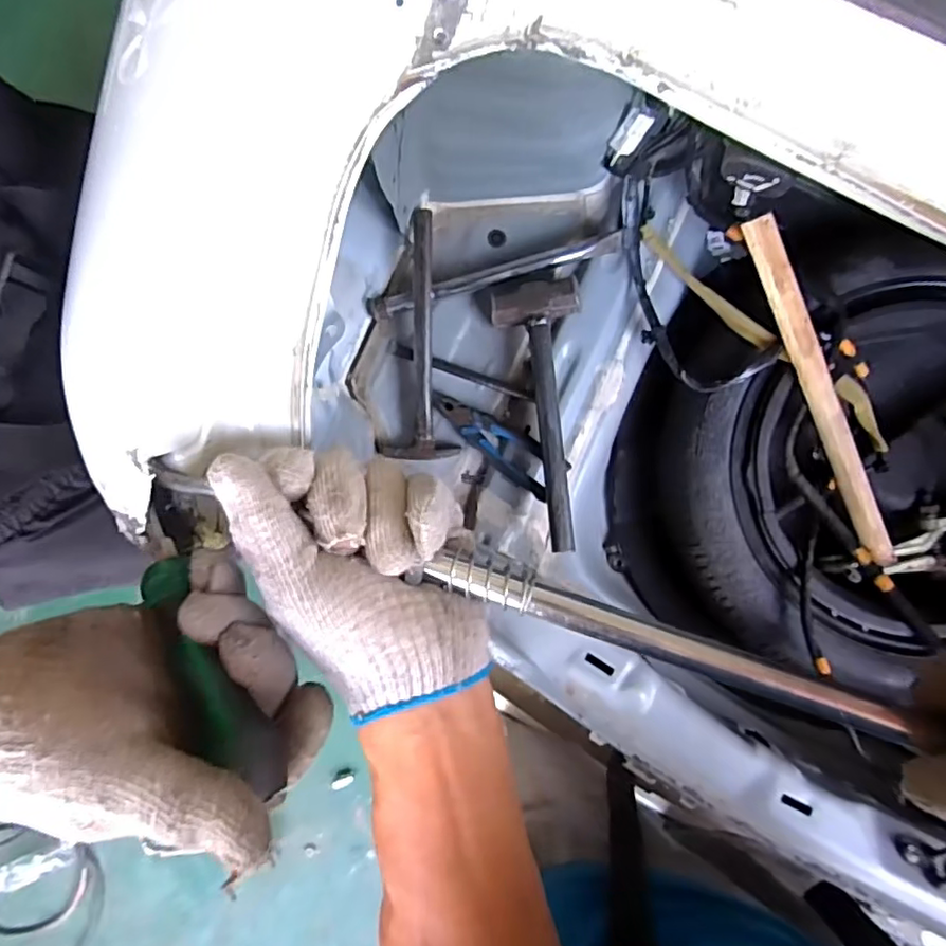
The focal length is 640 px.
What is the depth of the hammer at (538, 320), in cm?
75.5
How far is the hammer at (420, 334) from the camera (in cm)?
78.5
